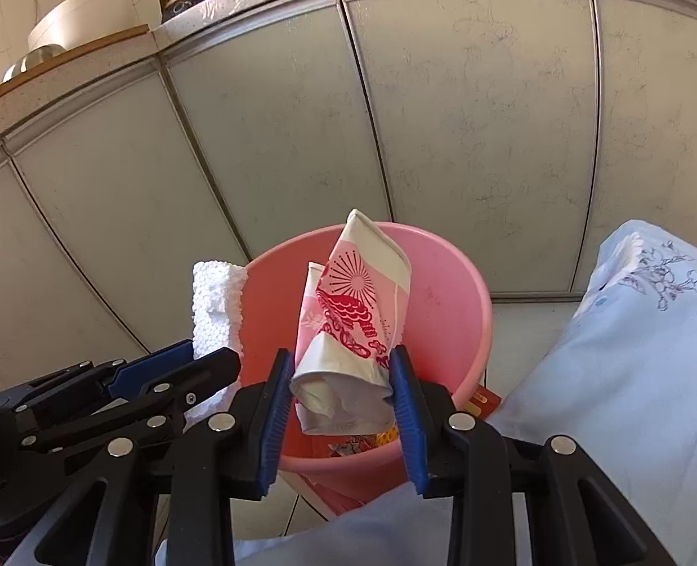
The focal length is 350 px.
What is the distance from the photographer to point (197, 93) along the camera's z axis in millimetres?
550

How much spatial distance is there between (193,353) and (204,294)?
0.034m

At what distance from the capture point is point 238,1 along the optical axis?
1.308 ft

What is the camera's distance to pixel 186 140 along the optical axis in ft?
2.010

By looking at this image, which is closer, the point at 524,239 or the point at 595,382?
the point at 595,382

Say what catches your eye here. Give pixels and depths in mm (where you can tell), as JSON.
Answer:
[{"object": "light blue cloth", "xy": [648, 346]}, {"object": "crumpled pink-and-white printed paper wrapper", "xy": [351, 324], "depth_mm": 124}]

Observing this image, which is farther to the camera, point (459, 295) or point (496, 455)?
point (459, 295)

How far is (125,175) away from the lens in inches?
19.02

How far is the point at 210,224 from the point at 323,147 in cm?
30.5

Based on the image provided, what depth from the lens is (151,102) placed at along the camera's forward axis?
50.9 centimetres

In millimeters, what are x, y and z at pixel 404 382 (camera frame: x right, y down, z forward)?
(17, 30, 100)

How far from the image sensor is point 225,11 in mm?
414

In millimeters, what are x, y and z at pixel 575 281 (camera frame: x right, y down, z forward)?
(507, 1, 655)

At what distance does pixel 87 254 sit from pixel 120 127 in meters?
0.224

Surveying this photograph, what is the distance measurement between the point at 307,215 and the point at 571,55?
58.7cm

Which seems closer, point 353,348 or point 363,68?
point 353,348

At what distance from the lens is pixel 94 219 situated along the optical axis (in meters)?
0.433

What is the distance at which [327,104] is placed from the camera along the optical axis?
52.9 cm
